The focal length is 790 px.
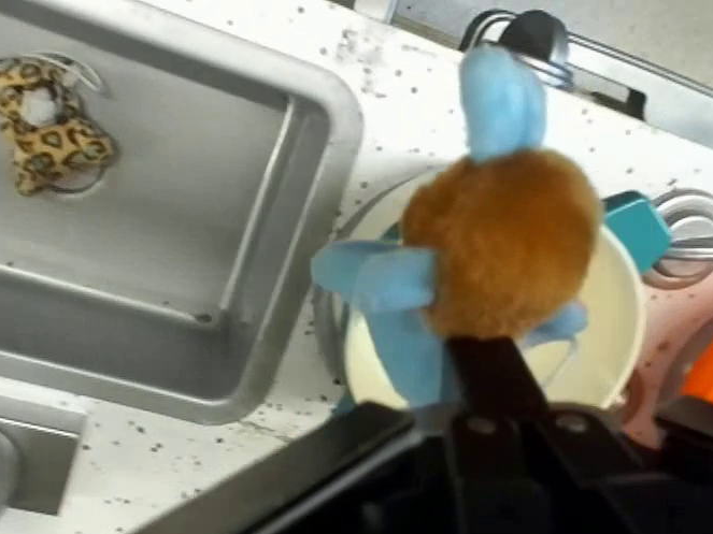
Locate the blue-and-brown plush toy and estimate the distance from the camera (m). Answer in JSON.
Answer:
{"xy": [503, 237], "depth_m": 0.153}

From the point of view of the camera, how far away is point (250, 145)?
1.333ft

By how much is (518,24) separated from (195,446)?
28.0 cm

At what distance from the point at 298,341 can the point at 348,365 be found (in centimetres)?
3.9

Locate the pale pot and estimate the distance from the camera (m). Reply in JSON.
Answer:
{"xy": [617, 332], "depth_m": 0.341}

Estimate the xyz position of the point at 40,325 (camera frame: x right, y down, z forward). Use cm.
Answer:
(-15.8, 2.9, 39.3)

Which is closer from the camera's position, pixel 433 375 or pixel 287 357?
pixel 433 375

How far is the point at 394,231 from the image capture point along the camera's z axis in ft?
1.105

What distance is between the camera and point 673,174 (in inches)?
15.22

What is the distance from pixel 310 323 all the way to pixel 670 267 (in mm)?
184

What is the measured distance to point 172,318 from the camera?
0.432 m

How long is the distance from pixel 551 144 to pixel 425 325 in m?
0.230

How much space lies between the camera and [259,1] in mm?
328

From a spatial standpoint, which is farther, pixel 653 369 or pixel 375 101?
pixel 653 369

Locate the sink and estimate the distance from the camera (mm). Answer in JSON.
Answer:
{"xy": [186, 160], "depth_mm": 404}

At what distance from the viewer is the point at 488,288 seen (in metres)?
0.154

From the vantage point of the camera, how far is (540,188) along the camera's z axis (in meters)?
0.156

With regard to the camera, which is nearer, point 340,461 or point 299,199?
point 340,461

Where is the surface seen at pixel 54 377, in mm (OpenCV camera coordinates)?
(-146, 54, 378)

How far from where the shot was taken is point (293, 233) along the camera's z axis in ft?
1.205
